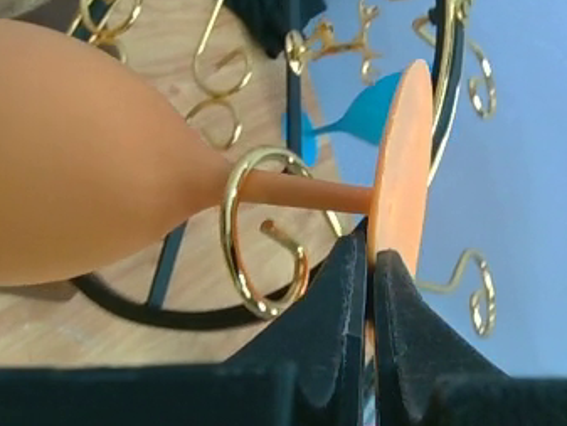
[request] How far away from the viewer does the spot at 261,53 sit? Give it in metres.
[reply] 0.708 meters.
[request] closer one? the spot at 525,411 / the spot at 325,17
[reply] The spot at 525,411.
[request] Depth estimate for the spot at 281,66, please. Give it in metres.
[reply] 0.743 meters.
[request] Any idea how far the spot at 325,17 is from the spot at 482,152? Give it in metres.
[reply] 0.263 meters.
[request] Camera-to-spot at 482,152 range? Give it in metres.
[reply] 0.797 meters.
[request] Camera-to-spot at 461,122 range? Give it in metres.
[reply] 0.796 meters.
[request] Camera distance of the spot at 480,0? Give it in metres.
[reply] 0.740 meters.
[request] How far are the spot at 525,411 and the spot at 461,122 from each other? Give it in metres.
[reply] 0.802 meters.
